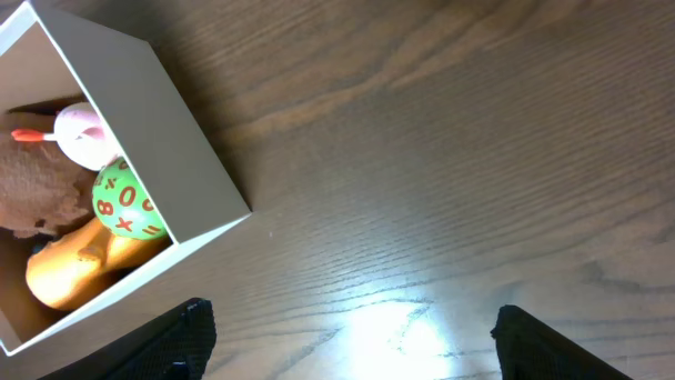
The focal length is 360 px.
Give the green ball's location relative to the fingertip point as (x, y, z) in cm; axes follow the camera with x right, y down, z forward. (-16.2, -2.6, 16.0)
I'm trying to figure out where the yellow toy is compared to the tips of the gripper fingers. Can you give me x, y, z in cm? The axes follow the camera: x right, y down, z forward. (-23.3, 2.3, 19.8)
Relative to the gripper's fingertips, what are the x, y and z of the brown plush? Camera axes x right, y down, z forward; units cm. (-25.1, -4.7, 19.8)
